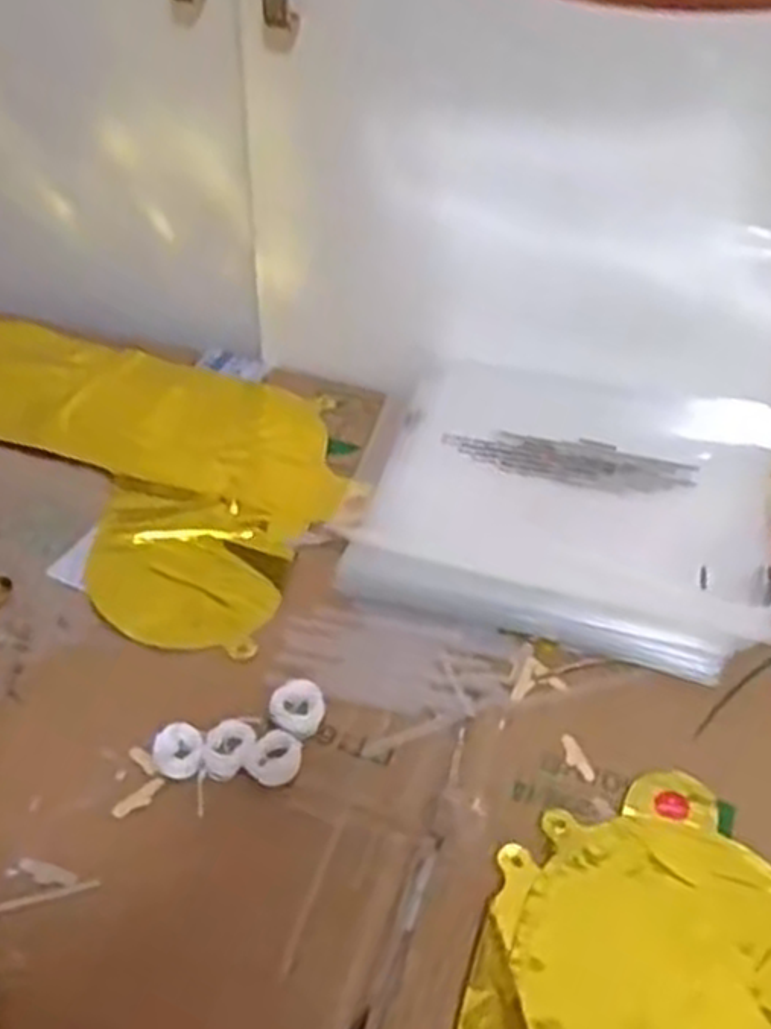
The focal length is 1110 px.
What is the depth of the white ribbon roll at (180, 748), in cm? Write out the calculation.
Edges: (177, 722), (177, 781)
Real span ≈ 2.8 cm
Span in the image = 781 - 722 = 59 px
Distance = focal length · real span / span in the image = 1110 · 2.8 / 59 = 52.7 cm
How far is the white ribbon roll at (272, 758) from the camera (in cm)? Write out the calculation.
Edges: (292, 734), (257, 783)
Real span ≈ 2.8 cm
Span in the image = √((292 - 257)² + (783 - 734)²) = 60 px
Distance = focal length · real span / span in the image = 1110 · 2.8 / 60 = 51.8 cm
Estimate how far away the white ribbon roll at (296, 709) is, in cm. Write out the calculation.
Edges: (301, 678), (301, 740)
Real span ≈ 3.0 cm
Span in the image = 740 - 678 = 62 px
Distance = focal length · real span / span in the image = 1110 · 3.0 / 62 = 53.7 cm
